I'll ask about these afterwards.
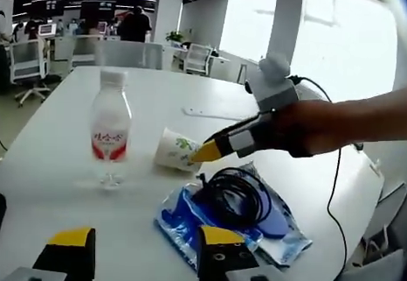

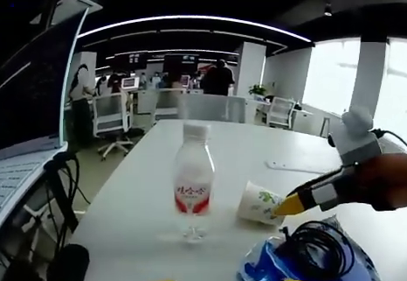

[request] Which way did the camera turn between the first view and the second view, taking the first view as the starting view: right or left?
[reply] left
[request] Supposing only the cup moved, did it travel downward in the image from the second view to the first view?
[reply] no
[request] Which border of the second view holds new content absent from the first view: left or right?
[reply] left
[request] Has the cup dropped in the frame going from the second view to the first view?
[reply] no
